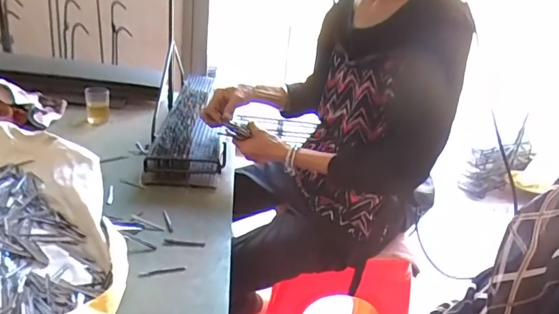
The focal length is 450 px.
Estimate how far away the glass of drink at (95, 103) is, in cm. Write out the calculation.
Edges: (97, 86), (97, 125)
Physical size ≈ 10.2 cm
Size in the image = 125 - 86 = 39 px
Distance = focal length × physical size / size in the image = 450 × 10.2 / 39 = 117.7 cm
